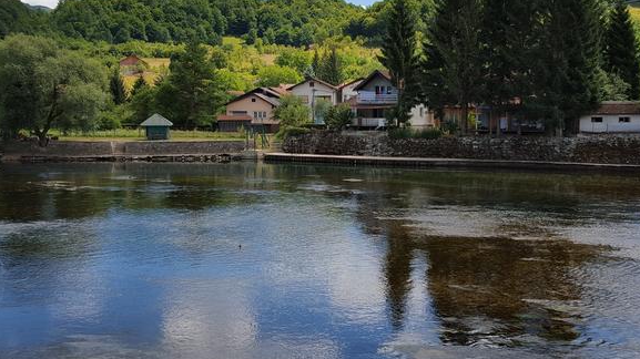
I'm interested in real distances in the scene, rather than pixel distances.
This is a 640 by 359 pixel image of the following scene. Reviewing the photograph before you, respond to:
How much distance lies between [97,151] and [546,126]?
3922 centimetres

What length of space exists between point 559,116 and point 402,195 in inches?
840

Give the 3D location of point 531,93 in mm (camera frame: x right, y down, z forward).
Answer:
(16487, -6685, 54164)

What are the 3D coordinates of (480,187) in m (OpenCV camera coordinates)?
(9.41, 0.48, 40.98)

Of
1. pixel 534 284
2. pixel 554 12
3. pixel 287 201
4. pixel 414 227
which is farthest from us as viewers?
pixel 554 12

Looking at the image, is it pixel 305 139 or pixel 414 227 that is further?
pixel 305 139

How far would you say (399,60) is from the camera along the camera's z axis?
6236 centimetres

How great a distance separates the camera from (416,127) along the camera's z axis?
63.0 m

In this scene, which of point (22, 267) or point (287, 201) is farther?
point (287, 201)

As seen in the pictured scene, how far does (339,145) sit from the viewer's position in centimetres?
6416

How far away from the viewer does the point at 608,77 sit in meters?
56.9

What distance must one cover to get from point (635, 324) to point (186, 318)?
30.0ft

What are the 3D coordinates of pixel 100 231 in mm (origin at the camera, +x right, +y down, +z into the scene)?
(-7846, 1834, 25806)

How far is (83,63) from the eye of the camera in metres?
64.0

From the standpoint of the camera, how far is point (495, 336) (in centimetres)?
1331

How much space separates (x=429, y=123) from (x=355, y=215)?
43318 millimetres

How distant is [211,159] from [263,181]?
21367mm

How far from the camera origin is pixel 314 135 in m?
66.1

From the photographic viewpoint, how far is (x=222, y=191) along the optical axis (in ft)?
132

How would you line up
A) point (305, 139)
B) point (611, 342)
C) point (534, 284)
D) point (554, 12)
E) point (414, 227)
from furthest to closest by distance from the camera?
1. point (305, 139)
2. point (554, 12)
3. point (414, 227)
4. point (534, 284)
5. point (611, 342)

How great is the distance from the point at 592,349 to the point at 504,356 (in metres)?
1.79

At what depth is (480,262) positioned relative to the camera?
20.0 meters

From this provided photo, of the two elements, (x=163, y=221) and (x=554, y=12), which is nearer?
(x=163, y=221)
